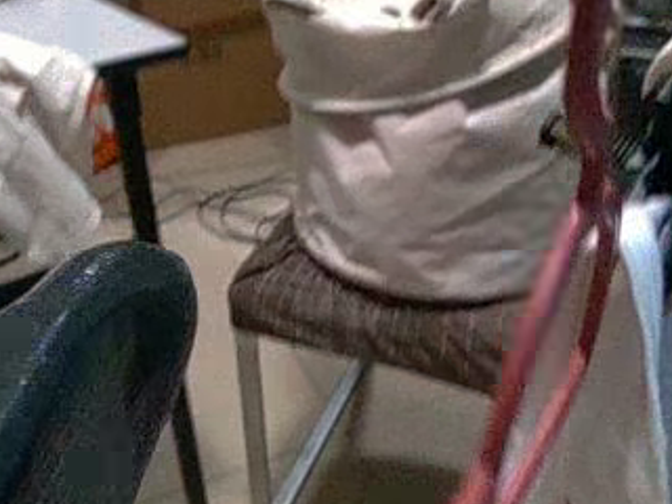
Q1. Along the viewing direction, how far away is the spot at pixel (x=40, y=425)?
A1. That's 0.067 m.

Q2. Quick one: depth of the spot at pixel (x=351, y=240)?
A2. Estimated at 0.938 m.

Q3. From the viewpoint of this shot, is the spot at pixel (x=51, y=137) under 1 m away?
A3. Yes.

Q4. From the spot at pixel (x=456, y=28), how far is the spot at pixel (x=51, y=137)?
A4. I'd say 0.390 m.

